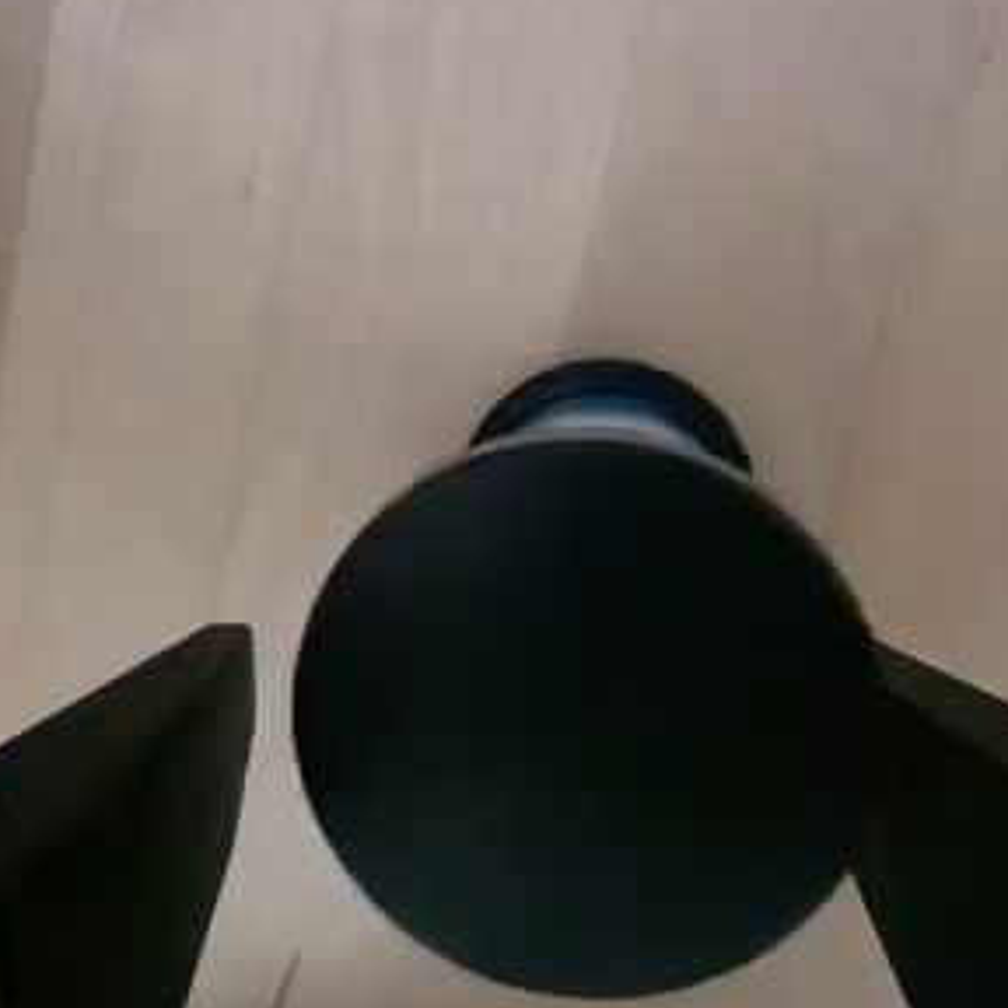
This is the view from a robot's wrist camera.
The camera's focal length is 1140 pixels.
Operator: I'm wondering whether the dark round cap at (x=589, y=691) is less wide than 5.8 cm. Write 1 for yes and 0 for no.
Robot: 1
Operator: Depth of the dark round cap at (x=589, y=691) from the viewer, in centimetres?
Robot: 9 cm.
